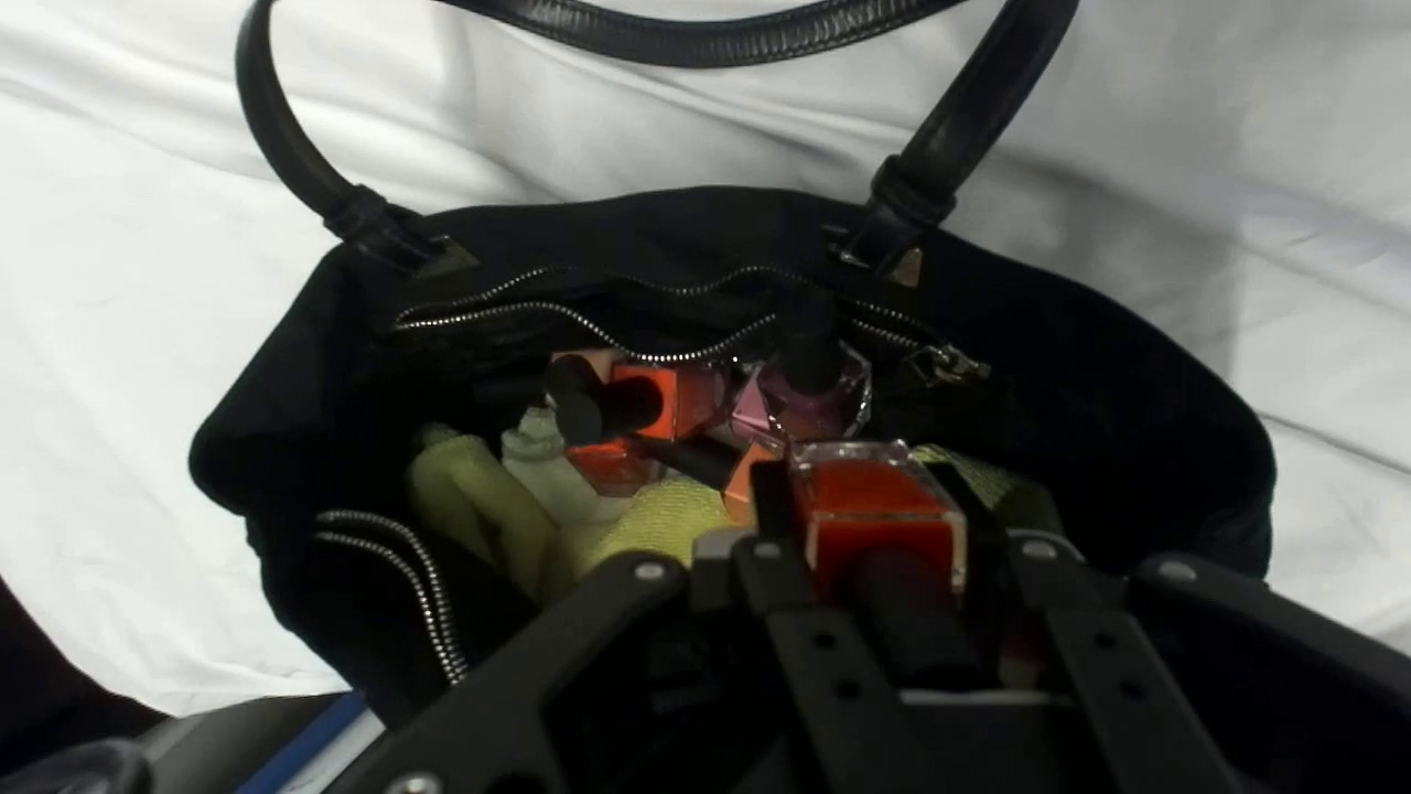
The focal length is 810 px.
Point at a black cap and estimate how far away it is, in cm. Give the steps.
Pixel: (604, 411)
Edges: (604, 385), (616, 437)
Apparent span = √((616 - 604)² + (437 - 385)²) = 53 px
Actual span ≈ 1.7 cm
Distance = focal length × actual span / apparent span = 810 × 1.7 / 53 = 26.0 cm
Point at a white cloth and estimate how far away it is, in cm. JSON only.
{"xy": [1193, 180], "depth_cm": 24.5}
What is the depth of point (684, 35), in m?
0.27
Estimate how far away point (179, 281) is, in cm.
40.4
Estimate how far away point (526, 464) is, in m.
0.33
